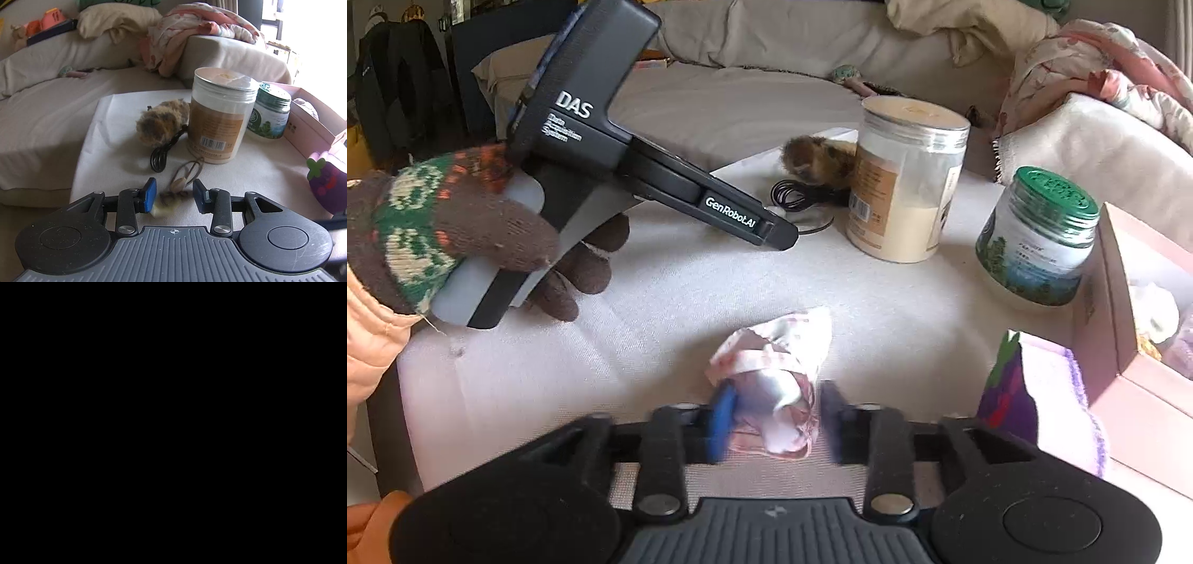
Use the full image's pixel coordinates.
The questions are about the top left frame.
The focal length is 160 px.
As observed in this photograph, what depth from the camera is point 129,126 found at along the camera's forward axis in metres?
0.245

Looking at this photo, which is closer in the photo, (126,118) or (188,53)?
(126,118)

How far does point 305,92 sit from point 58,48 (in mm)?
1112

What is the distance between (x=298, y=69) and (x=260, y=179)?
7.811 ft

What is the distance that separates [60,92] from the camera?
50.8 centimetres

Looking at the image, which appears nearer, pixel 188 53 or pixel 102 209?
pixel 102 209

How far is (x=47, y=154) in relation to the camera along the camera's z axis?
343 millimetres

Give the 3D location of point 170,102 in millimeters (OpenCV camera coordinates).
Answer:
(-5, -55, 216)

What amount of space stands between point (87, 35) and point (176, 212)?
880 mm

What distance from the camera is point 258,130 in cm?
21.9

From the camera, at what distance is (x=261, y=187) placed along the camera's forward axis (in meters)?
0.169

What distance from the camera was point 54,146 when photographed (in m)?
0.340

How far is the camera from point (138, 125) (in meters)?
0.164

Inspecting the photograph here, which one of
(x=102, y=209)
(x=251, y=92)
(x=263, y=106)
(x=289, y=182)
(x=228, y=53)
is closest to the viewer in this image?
(x=102, y=209)

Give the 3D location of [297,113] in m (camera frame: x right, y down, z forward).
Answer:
(0.209, -0.051, 0.215)

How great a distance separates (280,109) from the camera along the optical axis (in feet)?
0.635
